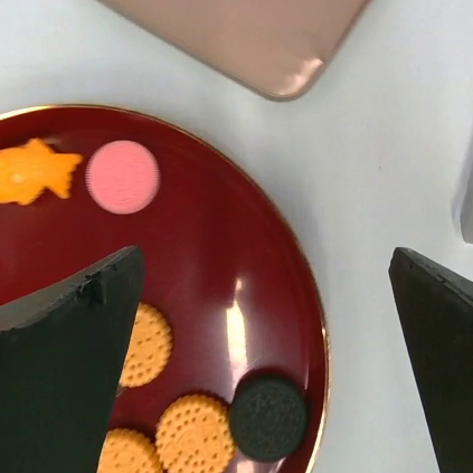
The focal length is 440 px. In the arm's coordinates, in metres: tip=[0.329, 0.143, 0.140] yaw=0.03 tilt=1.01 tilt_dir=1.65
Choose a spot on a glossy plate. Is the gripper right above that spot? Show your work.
Glossy plate: pixel (230, 228)
Going straight down, the gripper lands at: (283, 257)
Error right in the picture ≈ -0.032 m
Error up in the picture ≈ 0.018 m
Picture right, in the arm's axes = (cos(yaw), sin(yaw)) = (cos(0.03), sin(0.03)) = (1.000, 0.030)
Picture up, in the arm's axes = (-sin(yaw), cos(yaw)) = (-0.030, 1.000)
Move = error right × picture right + error up × picture up = -0.032 × (1.000, 0.030) + 0.018 × (-0.030, 1.000) = (-0.033, 0.017) m
Goal = tip + move = (0.329, 0.143) + (-0.033, 0.017) = (0.296, 0.160) m
Distance to move = √((-0.033)² + 0.017²) = 0.037 m
Lined up (within 0.02 m)? 0.037 ≥ 0.02, so no
